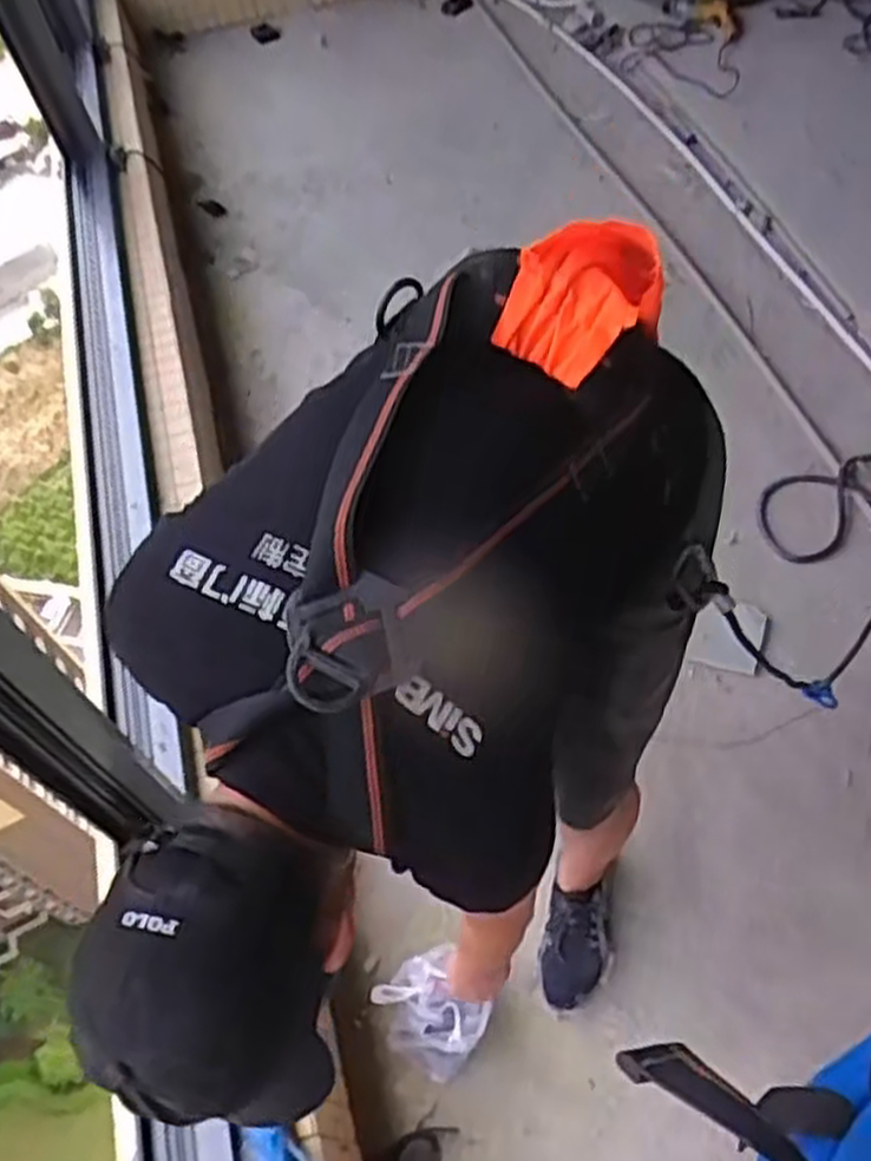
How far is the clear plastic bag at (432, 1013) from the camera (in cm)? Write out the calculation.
Opposite edges: (401, 965), (466, 1060)
Actual span ~ 17.3 cm
Span in pixels = sqrt((466 - 401)**2 + (1060 - 965)**2) = 115 px
Focal length ~ 940 px
Depth = focal length * actual span / span in pixels = 940 * 17.3 / 115 = 141.4 cm
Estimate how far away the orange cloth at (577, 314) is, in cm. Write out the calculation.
Opposite edges: (502, 307), (661, 307)
Actual span ~ 13.5 cm
Span in pixels = 661 - 502 = 159 px
Depth = focal length * actual span / span in pixels = 940 * 13.5 / 159 = 79.8 cm
